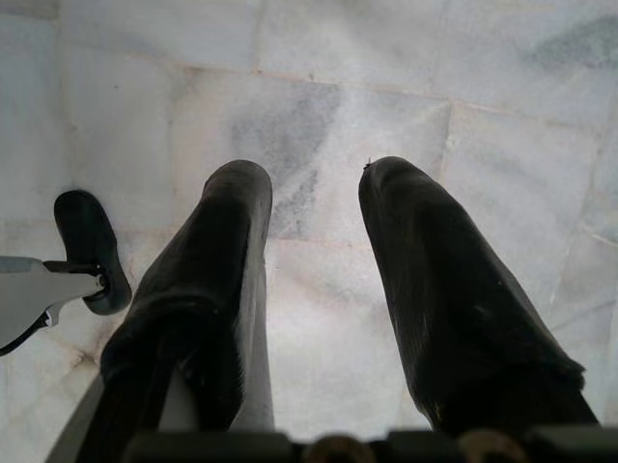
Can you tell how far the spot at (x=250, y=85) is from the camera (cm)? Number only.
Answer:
58.7
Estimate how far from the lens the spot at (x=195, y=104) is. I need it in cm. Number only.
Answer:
58.3
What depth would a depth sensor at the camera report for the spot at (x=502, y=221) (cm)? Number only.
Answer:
65.0
